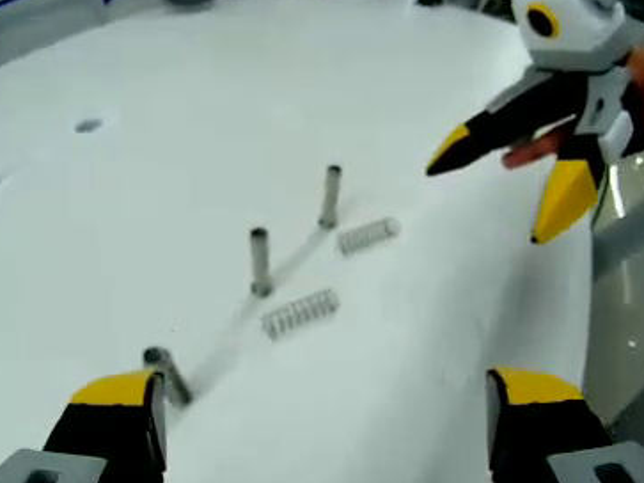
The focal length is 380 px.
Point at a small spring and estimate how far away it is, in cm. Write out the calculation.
Pixel: (316, 306)
Edges: (263, 329), (336, 296)
Apparent size = √((336 − 263)² + (329 − 296)²) = 80 px
Real size ≈ 5.5 cm
Depth = focal length × real size / apparent size = 380 × 5.5 / 80 = 26.1 cm
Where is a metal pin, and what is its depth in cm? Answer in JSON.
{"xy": [327, 221], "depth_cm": 31.4}
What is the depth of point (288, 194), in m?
0.347
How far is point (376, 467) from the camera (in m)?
0.170
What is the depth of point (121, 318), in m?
0.228
